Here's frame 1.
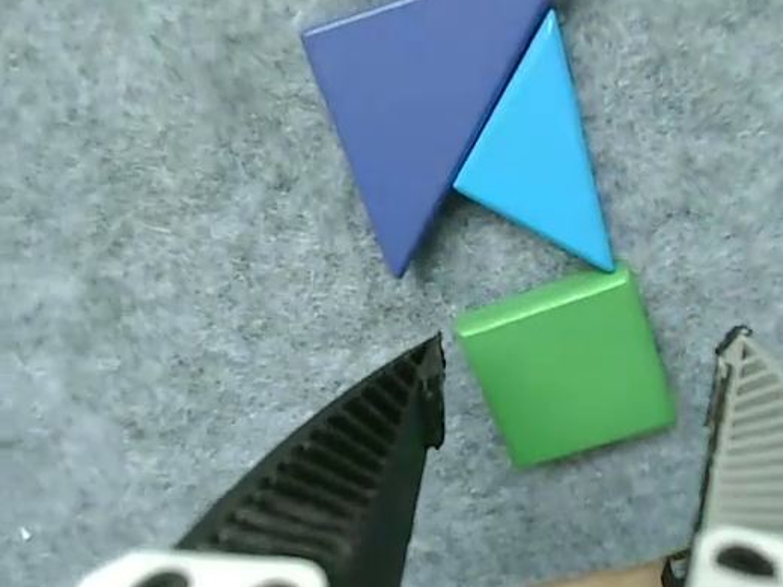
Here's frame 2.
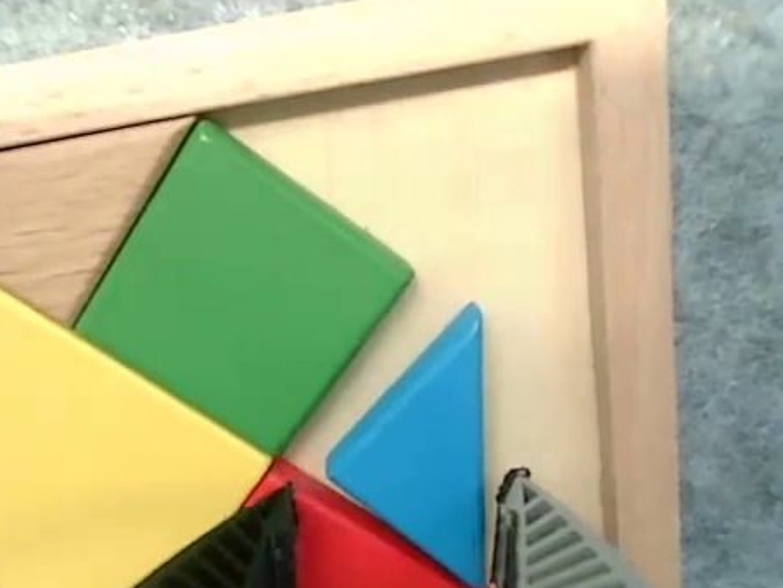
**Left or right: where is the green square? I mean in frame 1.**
Right

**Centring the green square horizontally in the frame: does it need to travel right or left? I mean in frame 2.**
Right

